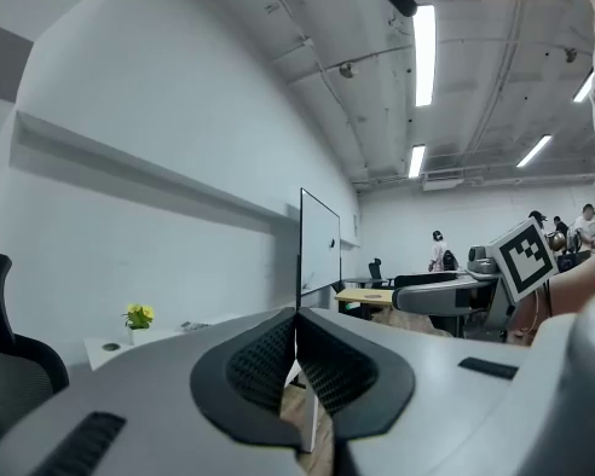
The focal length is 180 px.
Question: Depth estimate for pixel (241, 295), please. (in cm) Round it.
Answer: 134 cm

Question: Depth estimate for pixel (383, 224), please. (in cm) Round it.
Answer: 544 cm

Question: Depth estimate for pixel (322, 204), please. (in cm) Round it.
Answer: 210 cm

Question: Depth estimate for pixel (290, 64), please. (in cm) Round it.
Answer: 156 cm

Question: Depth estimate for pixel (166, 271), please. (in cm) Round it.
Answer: 84 cm

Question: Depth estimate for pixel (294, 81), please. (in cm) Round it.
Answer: 178 cm

